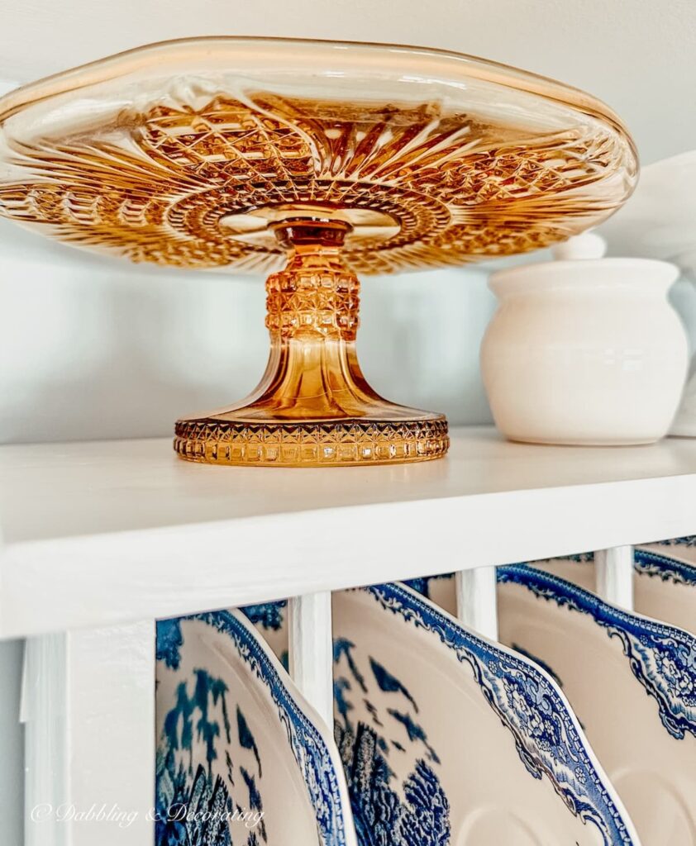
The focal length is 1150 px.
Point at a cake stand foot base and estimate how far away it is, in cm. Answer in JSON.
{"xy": [311, 442], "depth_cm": 47.9}
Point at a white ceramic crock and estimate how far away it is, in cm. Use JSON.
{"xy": [584, 350], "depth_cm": 58.8}
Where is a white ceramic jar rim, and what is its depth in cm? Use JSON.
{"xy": [587, 275], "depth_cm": 59.7}
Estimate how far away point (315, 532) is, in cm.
37.5
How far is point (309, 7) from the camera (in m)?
0.592
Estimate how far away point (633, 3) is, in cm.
60.1
